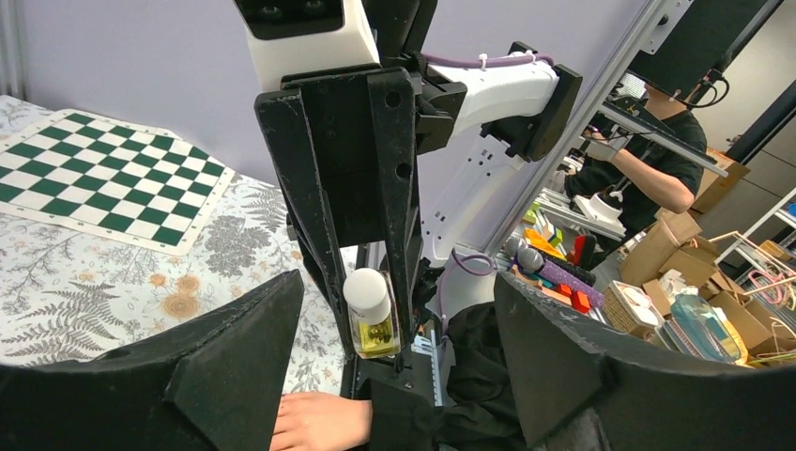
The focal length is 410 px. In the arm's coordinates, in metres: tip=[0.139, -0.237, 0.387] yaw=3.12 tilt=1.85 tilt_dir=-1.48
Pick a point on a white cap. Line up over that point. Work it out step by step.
White cap: at (366, 287)
Going straight down, the gripper lands at: (377, 313)
Error right in the image ≈ -0.009 m
Error up in the image ≈ -0.005 m (measured parallel to the ground, though from here the point appears above the landing spot)
Image right, in the arm's axes = (cos(yaw), sin(yaw)) = (cos(3.12), sin(3.12)) = (-1.000, 0.022)
Image up, in the arm's axes = (-sin(yaw), cos(yaw)) = (-0.022, -1.000)
Move = error right * image right + error up * image up = -0.009 * (-1.000, 0.022) + (-0.005) * (-0.022, -1.000) = (0.009, 0.005) m
New position = tip + move = (0.139, -0.237) + (0.009, 0.005) = (0.148, -0.232) m
Length of the move = sqrt(0.009^2 + 0.005^2) = 0.010 m
Lined up before moving (within 0.02 m)? 0.010 < 0.02, so yes
